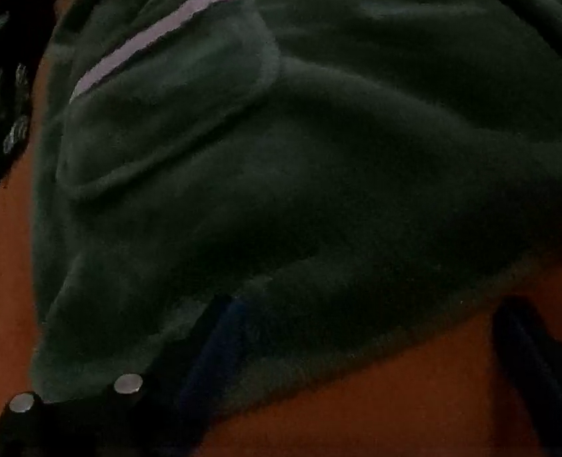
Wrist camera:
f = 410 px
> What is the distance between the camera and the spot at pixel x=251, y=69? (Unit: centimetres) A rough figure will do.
16 cm
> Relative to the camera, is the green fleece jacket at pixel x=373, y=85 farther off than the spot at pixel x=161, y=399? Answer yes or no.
yes
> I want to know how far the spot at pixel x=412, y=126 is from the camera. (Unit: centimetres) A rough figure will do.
12 cm
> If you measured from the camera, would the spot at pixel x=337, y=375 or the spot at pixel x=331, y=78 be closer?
the spot at pixel x=337, y=375
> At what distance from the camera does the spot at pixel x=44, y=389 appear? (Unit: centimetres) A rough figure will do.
16 cm
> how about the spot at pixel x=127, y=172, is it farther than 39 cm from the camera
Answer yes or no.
no
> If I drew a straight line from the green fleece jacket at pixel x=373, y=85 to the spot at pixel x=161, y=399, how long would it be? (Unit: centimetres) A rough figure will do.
12 cm
